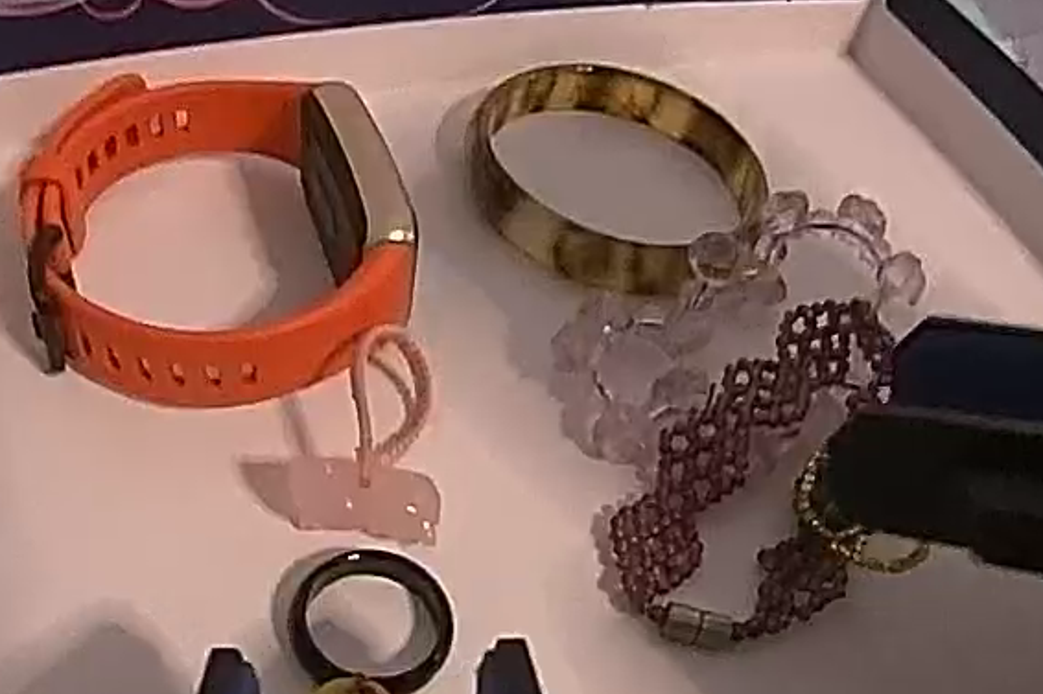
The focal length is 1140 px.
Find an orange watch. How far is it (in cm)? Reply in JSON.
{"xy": [131, 122], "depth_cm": 19.7}
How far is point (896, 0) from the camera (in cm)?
25.3
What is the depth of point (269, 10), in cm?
21.0
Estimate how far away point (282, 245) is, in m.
0.197
